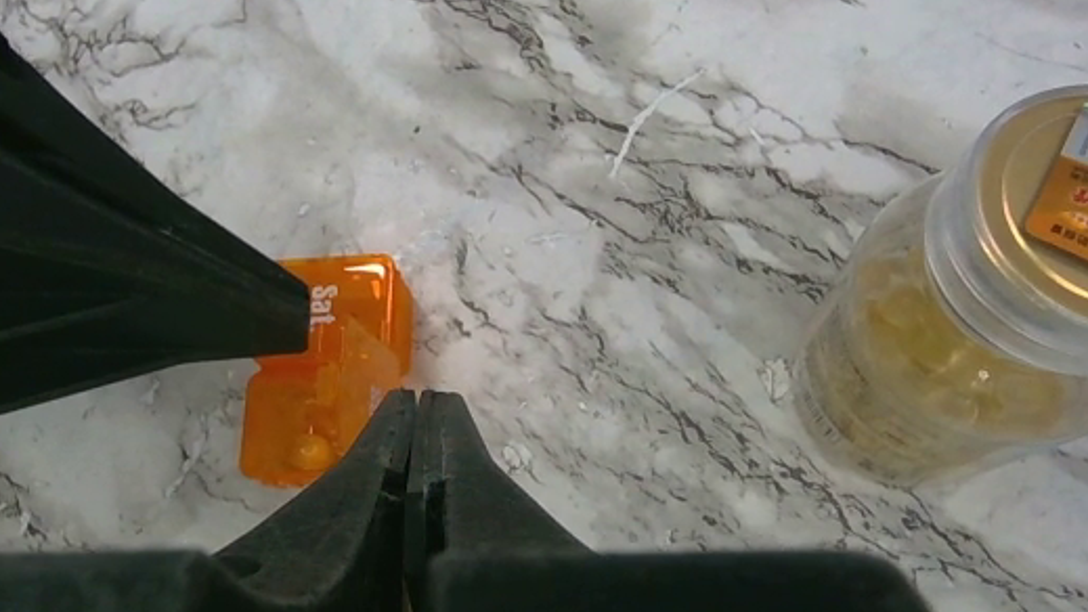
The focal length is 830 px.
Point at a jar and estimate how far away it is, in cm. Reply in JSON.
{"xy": [965, 351], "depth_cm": 12.6}
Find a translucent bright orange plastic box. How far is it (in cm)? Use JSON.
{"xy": [313, 399], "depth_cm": 20.3}
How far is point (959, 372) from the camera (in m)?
0.13
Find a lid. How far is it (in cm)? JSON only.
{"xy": [1045, 304], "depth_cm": 10.5}
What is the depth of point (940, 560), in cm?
18.4
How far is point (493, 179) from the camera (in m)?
0.24
